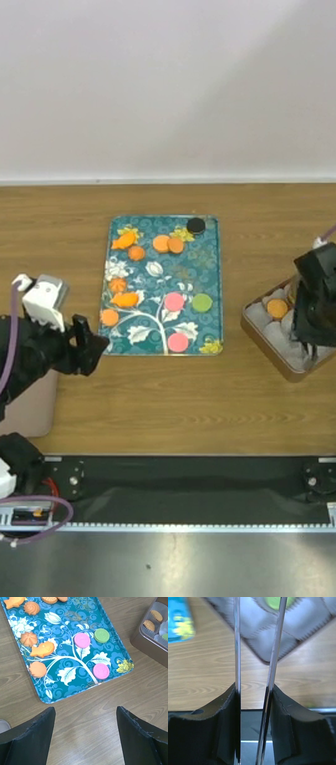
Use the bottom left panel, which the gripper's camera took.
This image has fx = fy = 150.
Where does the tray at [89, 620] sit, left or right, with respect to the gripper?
Right.

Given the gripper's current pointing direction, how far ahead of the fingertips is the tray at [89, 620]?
14.2 inches.

